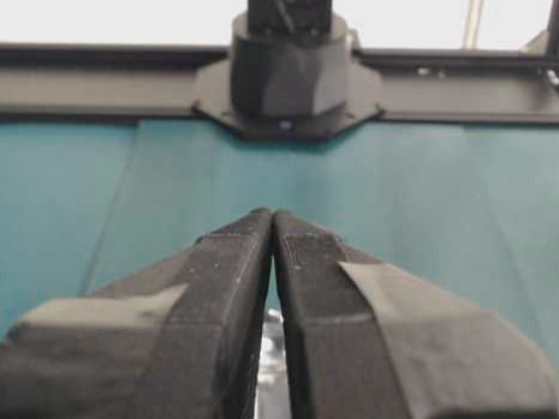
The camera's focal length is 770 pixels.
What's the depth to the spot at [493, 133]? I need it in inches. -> 29.8 inches
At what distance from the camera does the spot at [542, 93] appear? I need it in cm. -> 82.8 centimeters
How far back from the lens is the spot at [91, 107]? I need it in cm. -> 77.9 centimeters
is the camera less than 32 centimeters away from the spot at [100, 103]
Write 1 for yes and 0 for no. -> 0
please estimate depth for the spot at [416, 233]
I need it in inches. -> 23.6 inches
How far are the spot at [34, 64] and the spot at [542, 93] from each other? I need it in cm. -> 57.5 centimeters
